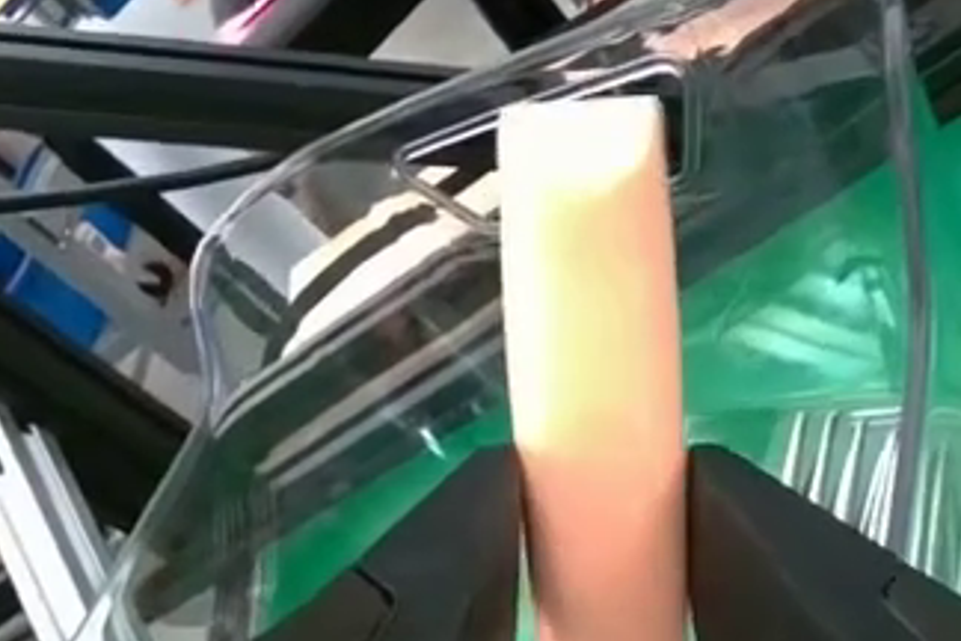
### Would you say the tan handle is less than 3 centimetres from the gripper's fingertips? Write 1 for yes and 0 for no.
1

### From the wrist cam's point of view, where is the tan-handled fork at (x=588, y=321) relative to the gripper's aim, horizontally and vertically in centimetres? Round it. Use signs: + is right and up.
[+0, +2]

